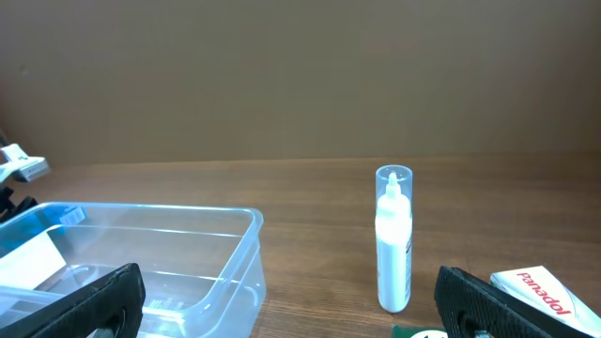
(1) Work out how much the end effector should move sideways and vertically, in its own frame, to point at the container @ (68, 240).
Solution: 12.0 inches left / 7.2 inches down
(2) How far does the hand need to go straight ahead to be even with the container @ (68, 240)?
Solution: 9.8 inches
